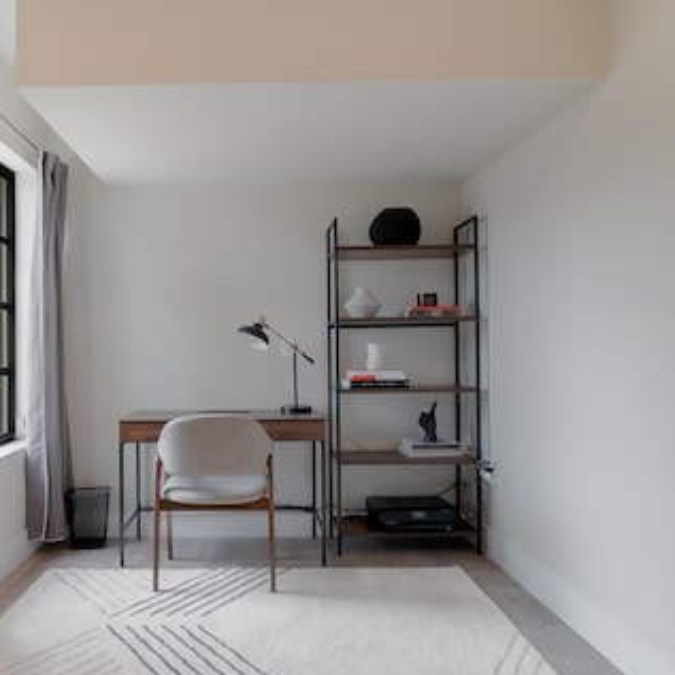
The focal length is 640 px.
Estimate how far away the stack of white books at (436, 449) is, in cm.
343.8
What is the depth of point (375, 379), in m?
3.465
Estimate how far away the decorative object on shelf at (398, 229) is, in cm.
350.0
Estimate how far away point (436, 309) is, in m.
3.439
